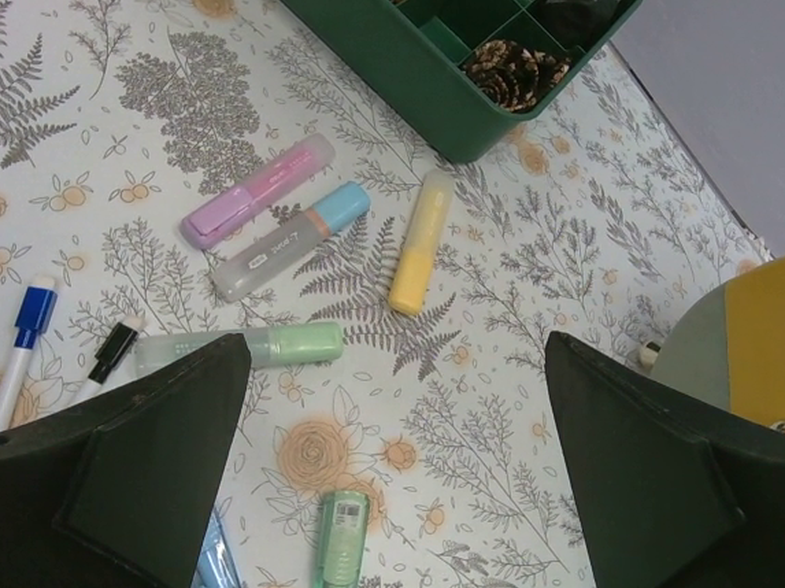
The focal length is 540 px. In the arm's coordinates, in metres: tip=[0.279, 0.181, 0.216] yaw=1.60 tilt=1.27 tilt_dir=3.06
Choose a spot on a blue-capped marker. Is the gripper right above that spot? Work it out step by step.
Blue-capped marker: pixel (33, 320)
Spot straight below the gripper: (281, 423)
Gap right in the image ≈ -0.139 m
Gap up in the image ≈ 0.045 m
Image right, in the arm's axes = (cos(yaw), sin(yaw)) = (cos(1.60), sin(1.60)) = (-0.029, 1.000)
Image up, in the arm's axes = (-sin(yaw), cos(yaw)) = (-1.000, -0.029)
Move = gap right · image right + gap up · image up = -0.139 · (-0.029, 1.000) + 0.045 · (-1.000, -0.029) = (-0.041, -0.140) m
Target = tip + move = (0.279, 0.181) + (-0.041, -0.140) = (0.238, 0.041) m
Length of the move = √((-0.041)² + (-0.140)²) = 0.146 m
Lined up (within 0.02 m)? 0.146 ≥ 0.02, so no
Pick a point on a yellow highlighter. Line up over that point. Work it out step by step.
Yellow highlighter: pixel (434, 199)
Spot straight below the gripper: (281, 423)
Gap right in the image ≈ 0.094 m
Gap up in the image ≈ 0.161 m
Image right, in the arm's axes = (cos(yaw), sin(yaw)) = (cos(1.60), sin(1.60)) = (-0.029, 1.000)
Image up, in the arm's axes = (-sin(yaw), cos(yaw)) = (-1.000, -0.029)
Move = gap right · image right + gap up · image up = 0.094 · (-0.029, 1.000) + 0.161 · (-1.000, -0.029) = (-0.164, 0.089) m
Target = tip + move = (0.279, 0.181) + (-0.164, 0.089) = (0.115, 0.270) m
Length of the move = √((-0.164)² + 0.089²) = 0.187 m
Lined up already (within 0.02 m)? 0.187 ≥ 0.02, so no
